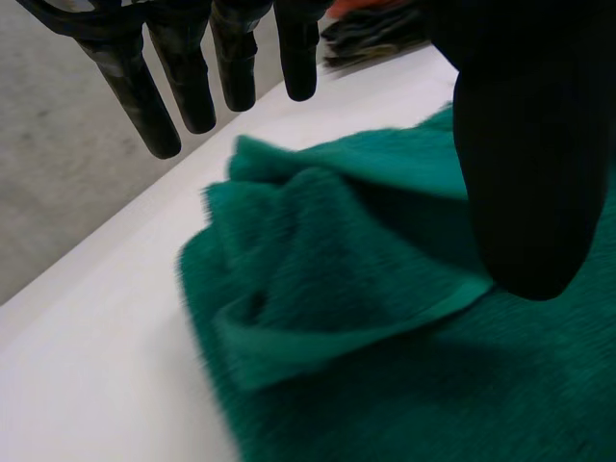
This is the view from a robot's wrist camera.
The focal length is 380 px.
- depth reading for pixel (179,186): 534 mm
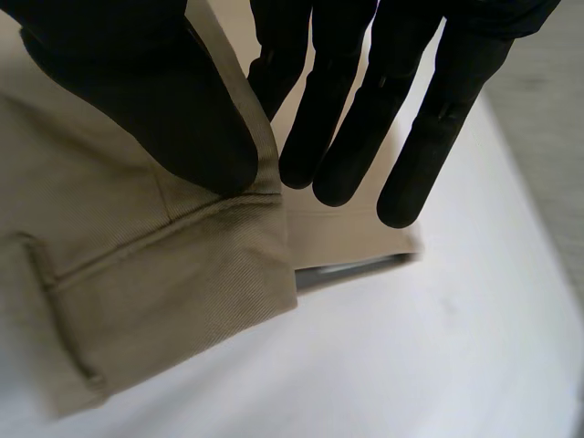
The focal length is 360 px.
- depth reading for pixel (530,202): 617 mm
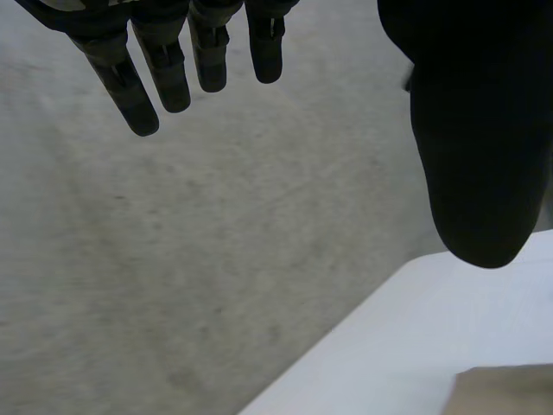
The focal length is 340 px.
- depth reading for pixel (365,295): 787 mm
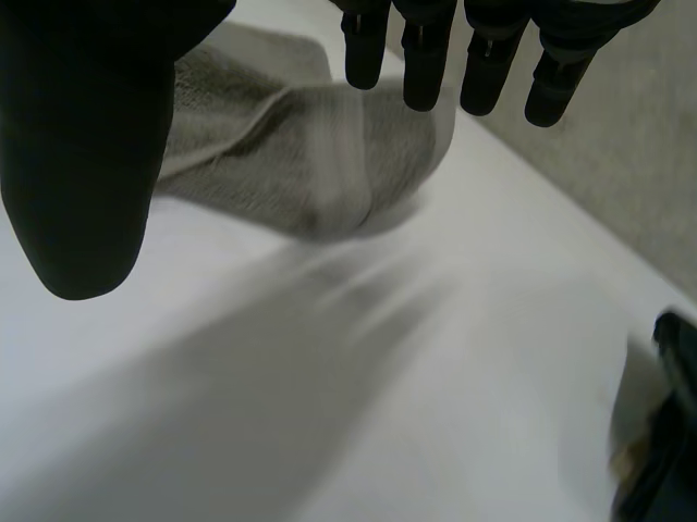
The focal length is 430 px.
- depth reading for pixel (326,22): 643 mm
